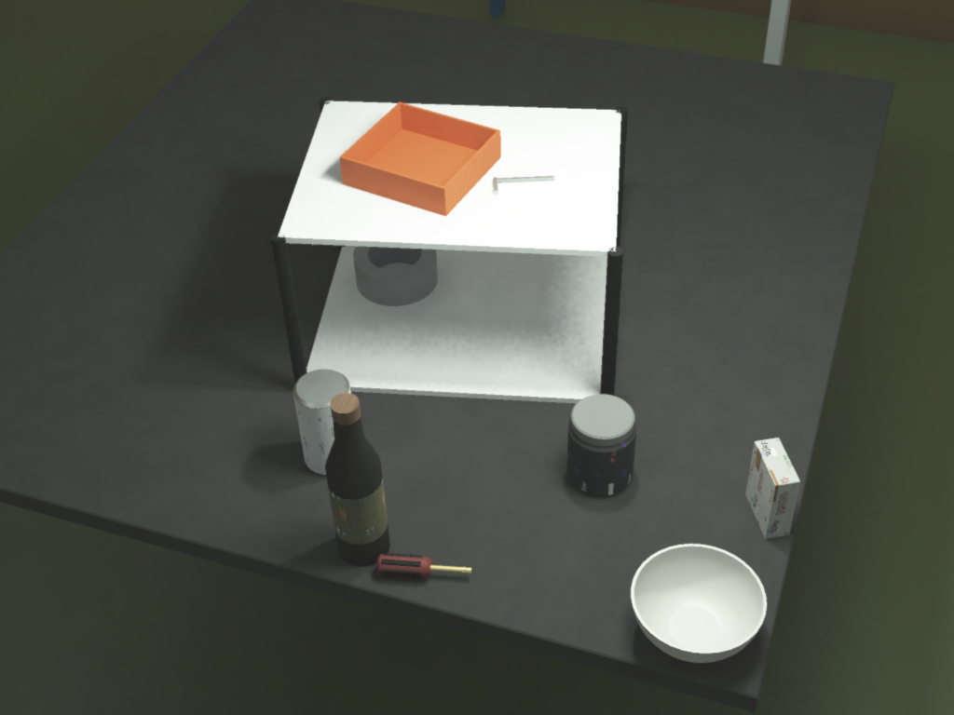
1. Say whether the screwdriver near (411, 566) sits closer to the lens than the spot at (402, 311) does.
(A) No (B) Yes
(B)
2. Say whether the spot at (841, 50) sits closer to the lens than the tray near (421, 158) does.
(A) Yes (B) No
(B)
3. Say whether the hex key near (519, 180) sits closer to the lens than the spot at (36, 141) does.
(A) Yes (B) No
(A)
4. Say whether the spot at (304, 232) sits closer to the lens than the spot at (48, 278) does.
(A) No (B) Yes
(B)
